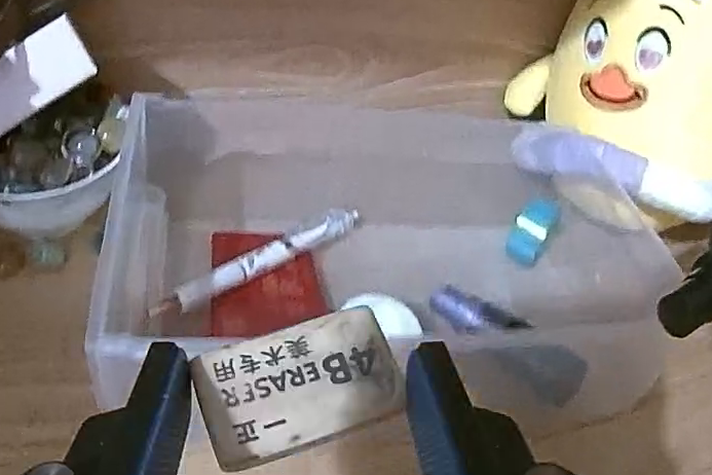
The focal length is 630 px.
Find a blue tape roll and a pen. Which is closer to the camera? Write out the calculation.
Blue tape roll: at (531, 242), depth ≈ 34.4 cm
Pen: at (256, 264), depth ≈ 31.1 cm
Depths: 31.1 < 34.4
Closer to the camera: pen
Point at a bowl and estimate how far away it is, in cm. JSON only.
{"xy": [39, 183], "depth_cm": 28.9}
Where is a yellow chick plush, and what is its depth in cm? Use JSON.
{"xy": [651, 92], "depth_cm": 33.3}
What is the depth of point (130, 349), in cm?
19.4
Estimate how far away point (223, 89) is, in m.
0.40
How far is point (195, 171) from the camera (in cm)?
34.5
